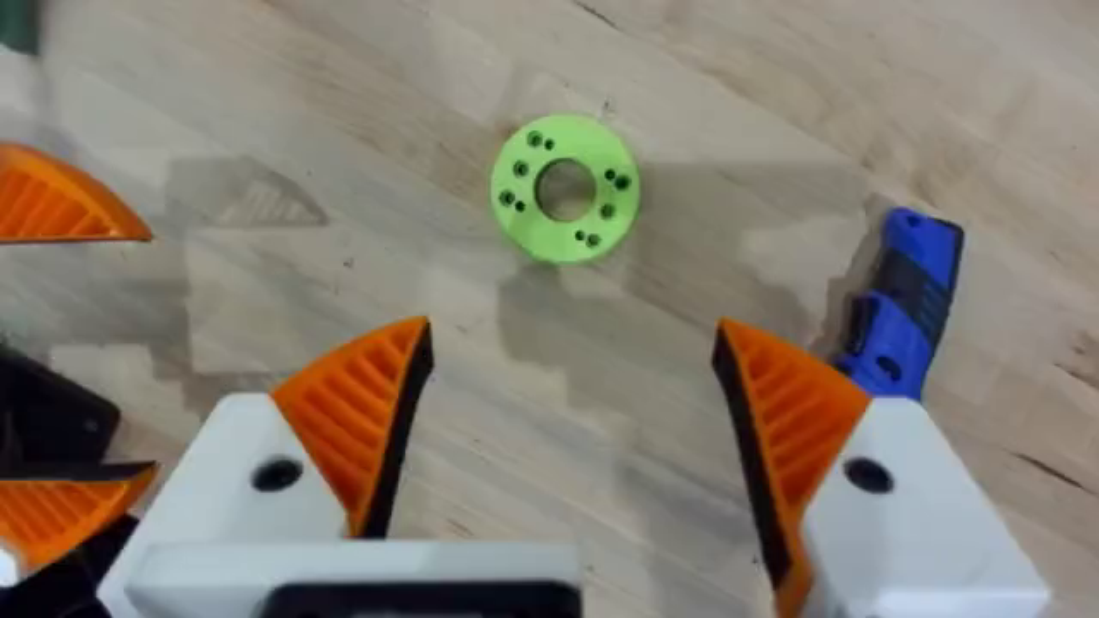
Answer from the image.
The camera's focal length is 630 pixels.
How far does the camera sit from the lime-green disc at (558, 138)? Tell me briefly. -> Depth: 37.2 centimetres.
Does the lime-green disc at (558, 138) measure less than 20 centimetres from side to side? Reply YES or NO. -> YES
